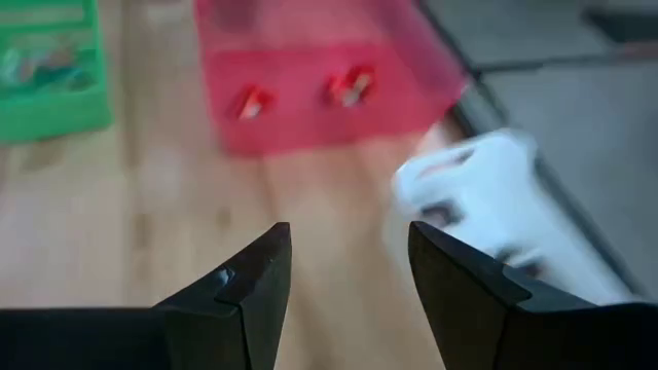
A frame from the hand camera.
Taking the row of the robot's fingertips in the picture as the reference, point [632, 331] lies below it.
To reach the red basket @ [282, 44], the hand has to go left.
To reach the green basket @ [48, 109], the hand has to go left.
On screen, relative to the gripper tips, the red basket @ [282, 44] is higher.
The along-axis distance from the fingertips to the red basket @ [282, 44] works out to 14.4 inches.
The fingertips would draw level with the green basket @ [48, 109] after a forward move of 7.2 inches.
